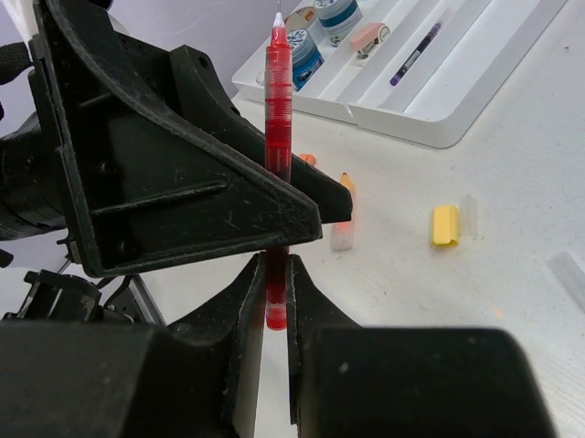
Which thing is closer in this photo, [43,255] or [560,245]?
[560,245]

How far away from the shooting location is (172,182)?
0.13 metres

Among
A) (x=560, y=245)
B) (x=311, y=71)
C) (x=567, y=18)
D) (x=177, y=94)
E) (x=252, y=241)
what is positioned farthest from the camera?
(x=311, y=71)

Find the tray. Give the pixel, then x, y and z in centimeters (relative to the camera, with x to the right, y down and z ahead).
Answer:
[475, 101], at (19.1, -12.8, 37.0)

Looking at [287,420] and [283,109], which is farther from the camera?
[287,420]

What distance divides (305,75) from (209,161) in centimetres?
48.4

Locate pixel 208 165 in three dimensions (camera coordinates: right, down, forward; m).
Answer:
(-0.029, -0.020, 0.122)

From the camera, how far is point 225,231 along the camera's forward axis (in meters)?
0.12

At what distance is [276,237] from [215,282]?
360mm

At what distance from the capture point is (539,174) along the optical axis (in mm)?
320

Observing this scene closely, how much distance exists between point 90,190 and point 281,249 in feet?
0.24

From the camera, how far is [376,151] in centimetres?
43.8

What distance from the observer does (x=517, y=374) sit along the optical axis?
3.2 cm

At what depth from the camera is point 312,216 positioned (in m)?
0.12

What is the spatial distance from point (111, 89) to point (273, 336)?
0.30 meters

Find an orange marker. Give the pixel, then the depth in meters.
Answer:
(343, 235), 0.381 meters

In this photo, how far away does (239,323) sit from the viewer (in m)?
0.08

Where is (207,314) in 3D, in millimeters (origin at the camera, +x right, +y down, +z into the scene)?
(-21, 22, 86)

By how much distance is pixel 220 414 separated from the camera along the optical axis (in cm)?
6.7
